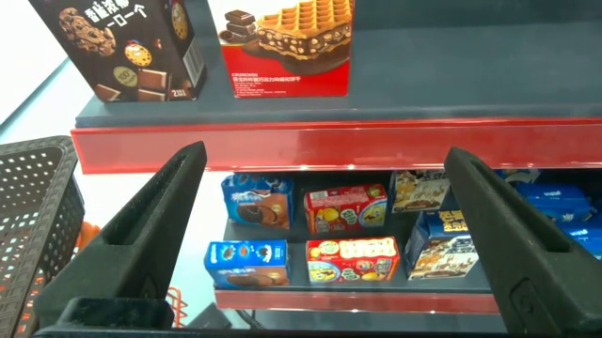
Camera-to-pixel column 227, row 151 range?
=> ~9.9 inches
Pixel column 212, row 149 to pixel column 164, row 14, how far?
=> ~4.0 inches
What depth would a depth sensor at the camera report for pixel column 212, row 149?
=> ~9.9 inches
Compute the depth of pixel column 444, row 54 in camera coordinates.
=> ~11.3 inches
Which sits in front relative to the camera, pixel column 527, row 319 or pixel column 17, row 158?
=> pixel column 527, row 319
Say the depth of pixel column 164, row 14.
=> ~8.3 inches
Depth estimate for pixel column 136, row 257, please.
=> ~3.0 inches
